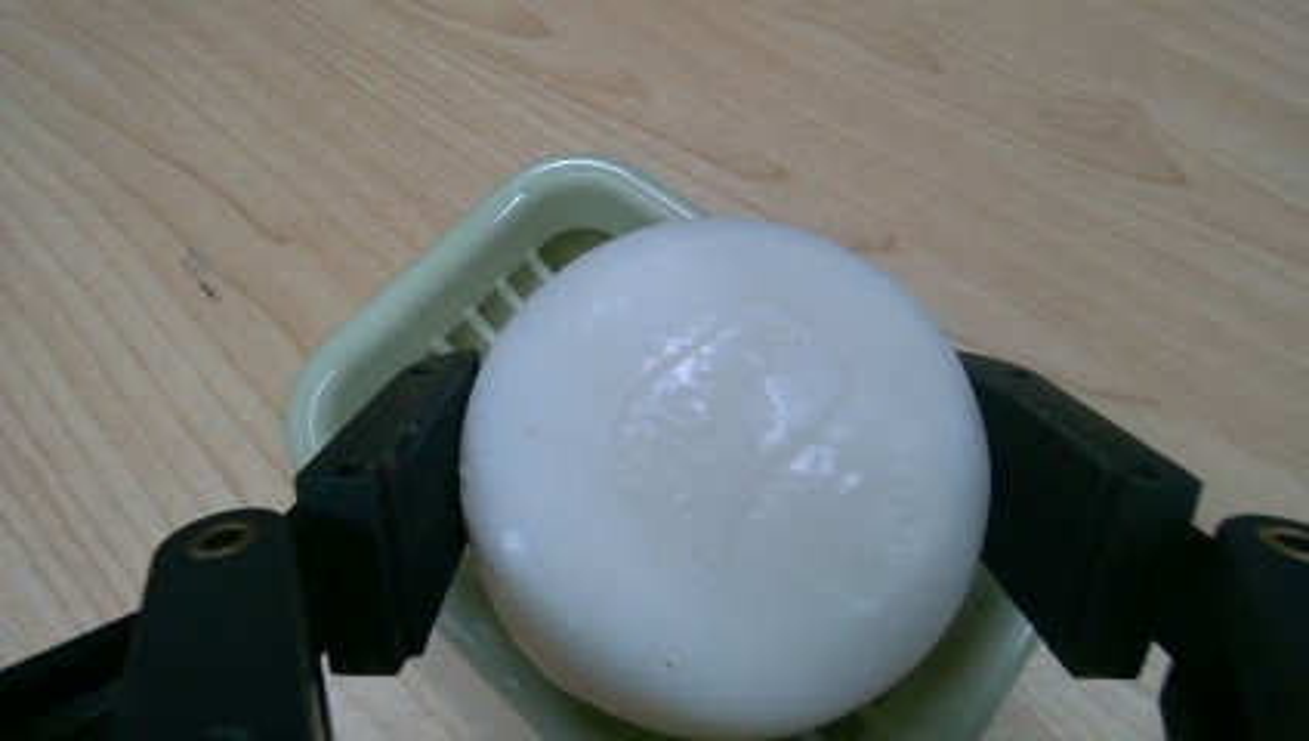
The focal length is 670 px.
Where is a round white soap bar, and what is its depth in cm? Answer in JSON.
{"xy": [730, 477], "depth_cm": 7.2}
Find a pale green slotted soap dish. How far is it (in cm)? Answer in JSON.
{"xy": [575, 202], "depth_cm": 13.7}
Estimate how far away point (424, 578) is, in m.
0.074
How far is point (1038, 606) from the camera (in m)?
0.074
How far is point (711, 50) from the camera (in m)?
0.191
